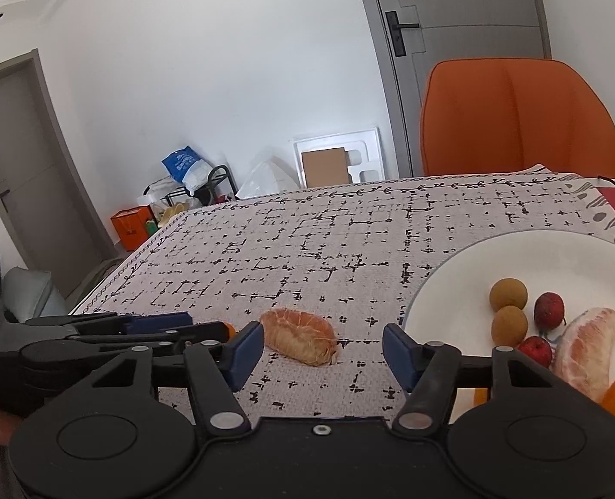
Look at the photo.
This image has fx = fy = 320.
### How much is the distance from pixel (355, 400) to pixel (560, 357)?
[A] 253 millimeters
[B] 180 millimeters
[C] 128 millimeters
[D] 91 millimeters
C

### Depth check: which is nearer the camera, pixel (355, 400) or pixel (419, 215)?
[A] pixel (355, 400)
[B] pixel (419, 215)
A

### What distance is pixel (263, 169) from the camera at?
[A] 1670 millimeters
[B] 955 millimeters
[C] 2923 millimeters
A

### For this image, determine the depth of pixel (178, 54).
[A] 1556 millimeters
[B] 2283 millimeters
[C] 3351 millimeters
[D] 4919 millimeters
A

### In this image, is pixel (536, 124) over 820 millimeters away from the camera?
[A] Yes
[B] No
B

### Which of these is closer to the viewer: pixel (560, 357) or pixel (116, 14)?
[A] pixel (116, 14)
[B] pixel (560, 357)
B

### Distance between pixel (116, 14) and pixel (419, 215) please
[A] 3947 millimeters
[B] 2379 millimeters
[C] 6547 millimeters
B

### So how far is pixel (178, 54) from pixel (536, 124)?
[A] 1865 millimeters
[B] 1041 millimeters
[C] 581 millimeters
A

